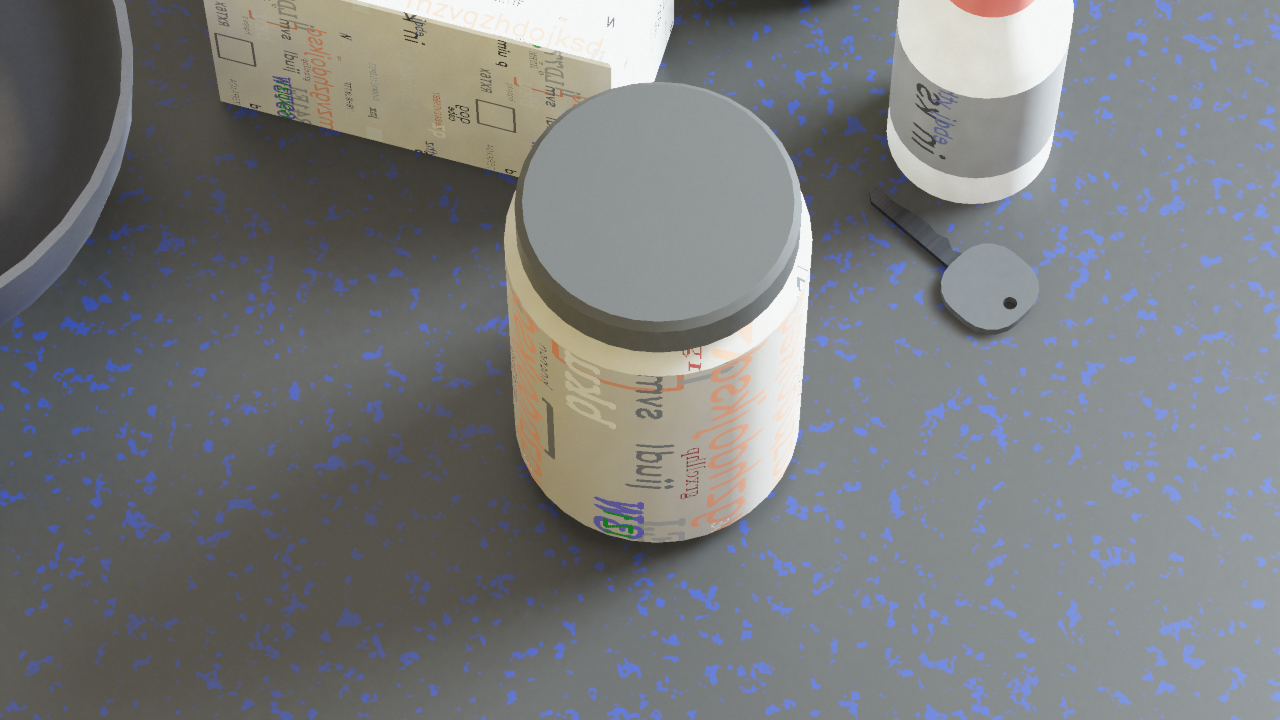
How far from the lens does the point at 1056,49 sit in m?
1.17

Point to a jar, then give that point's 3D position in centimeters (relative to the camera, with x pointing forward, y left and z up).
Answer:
(657, 310), at (107.1, -0.4, 1.2)

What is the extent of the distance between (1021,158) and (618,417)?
17.1cm

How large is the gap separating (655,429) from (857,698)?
4.07 inches

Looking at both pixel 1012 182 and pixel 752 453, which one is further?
pixel 1012 182

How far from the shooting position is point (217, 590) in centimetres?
117.3

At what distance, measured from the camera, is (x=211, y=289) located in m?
1.22

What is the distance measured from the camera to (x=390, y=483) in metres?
1.19

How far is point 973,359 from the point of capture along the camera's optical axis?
1206 millimetres

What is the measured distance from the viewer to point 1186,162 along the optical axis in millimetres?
1236

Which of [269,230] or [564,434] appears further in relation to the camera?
[269,230]

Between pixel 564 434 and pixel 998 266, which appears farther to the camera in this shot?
pixel 998 266

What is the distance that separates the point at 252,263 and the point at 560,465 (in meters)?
0.12

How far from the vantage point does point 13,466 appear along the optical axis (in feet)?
3.91

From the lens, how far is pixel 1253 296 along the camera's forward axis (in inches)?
47.85

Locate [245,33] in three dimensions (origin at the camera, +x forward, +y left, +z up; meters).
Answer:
(1.205, 0.112, 0.092)

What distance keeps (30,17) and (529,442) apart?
0.649 ft

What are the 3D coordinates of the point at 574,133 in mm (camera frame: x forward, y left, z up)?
(1094, 17, 58)
